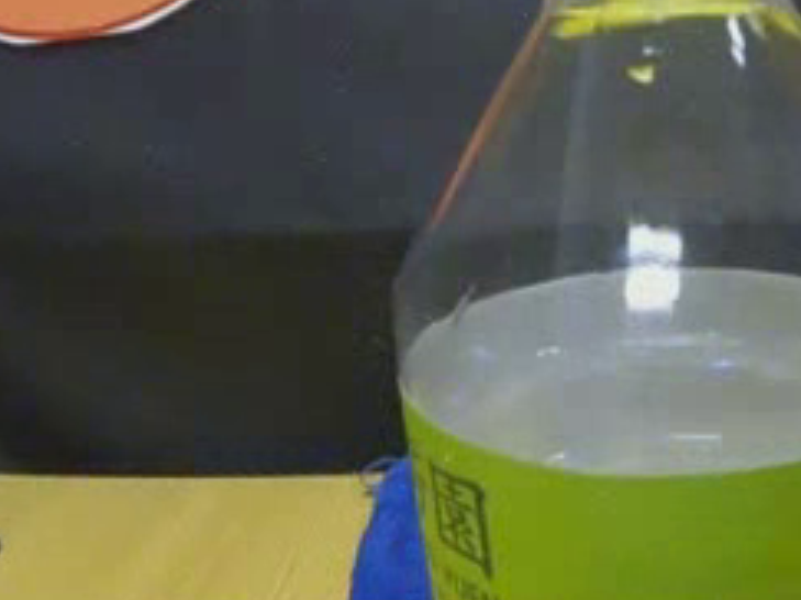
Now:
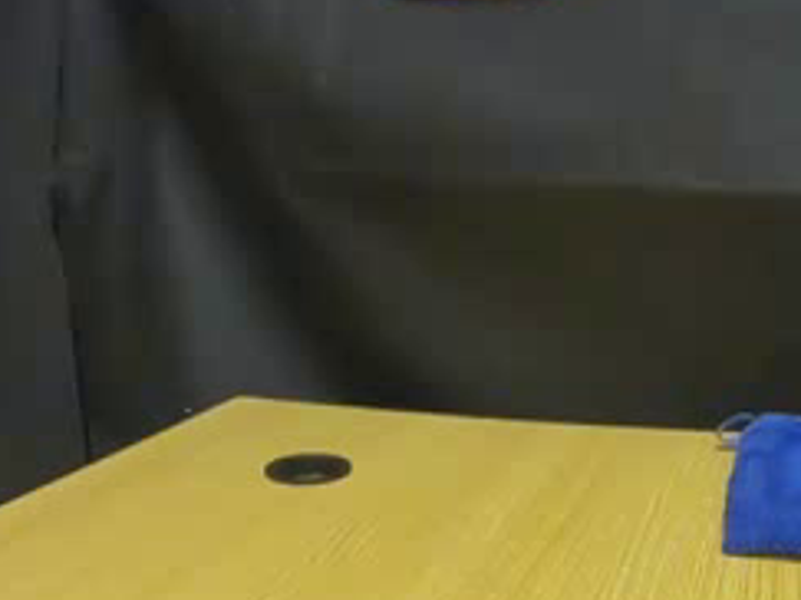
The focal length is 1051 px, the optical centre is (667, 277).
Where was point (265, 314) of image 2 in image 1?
out of view
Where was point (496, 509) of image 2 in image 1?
[127, 585]
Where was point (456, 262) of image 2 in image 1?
[83, 319]
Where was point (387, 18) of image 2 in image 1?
out of view
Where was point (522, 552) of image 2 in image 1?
out of view
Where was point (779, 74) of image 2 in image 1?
[380, 102]
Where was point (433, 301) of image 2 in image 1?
[68, 361]
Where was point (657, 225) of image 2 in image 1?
[271, 269]
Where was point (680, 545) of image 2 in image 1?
out of view
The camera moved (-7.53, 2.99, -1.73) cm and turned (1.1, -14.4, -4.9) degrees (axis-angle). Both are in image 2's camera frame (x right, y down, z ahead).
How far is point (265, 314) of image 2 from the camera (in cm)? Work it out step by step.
Match in image 1: out of view, so can't triangulate
Depth ≈ 75.3 cm
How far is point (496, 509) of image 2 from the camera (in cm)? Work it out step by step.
Match in image 1: (127, 585)
Lens distortion: too large to triangulate
Depth ≈ 53.2 cm
